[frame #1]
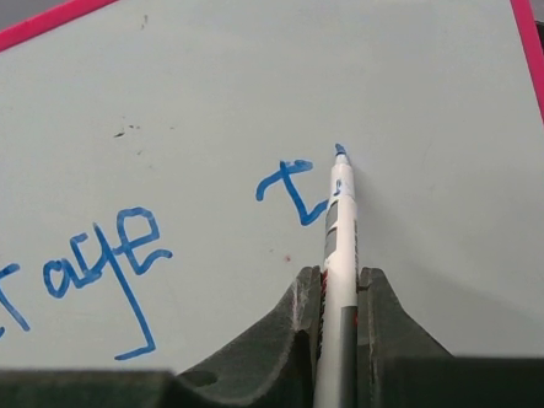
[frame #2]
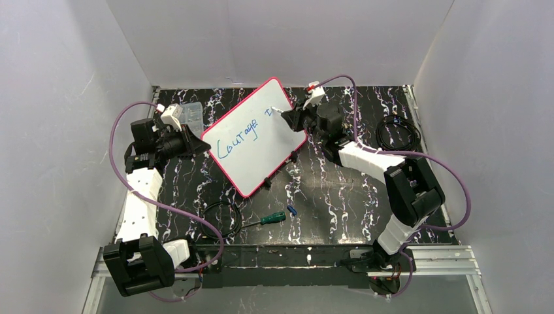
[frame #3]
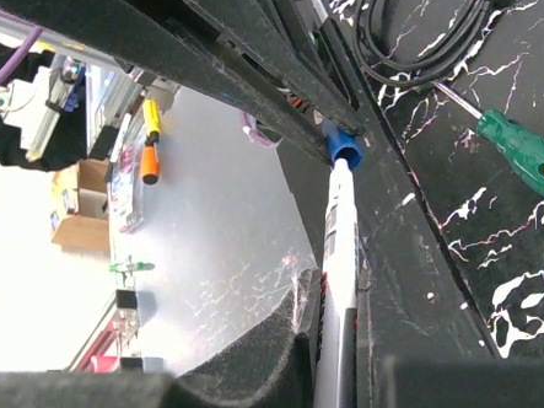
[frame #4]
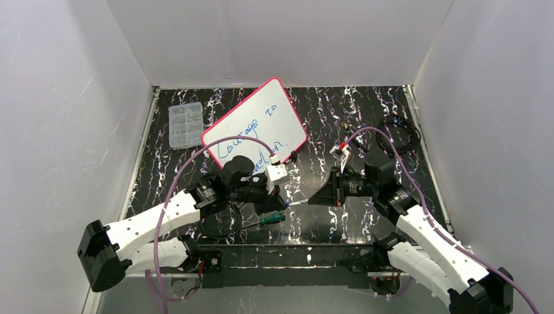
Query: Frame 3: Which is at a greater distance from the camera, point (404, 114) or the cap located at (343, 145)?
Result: point (404, 114)
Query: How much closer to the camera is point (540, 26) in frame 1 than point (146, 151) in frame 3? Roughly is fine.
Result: 0.43 m
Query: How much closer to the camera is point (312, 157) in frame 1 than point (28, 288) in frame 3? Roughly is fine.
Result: 2.22 m
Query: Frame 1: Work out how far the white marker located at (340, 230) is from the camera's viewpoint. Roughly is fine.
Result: around 0.15 m
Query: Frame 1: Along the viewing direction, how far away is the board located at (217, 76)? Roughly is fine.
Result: around 0.19 m
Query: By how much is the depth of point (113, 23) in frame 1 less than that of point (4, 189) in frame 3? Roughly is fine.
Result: 2.46 m
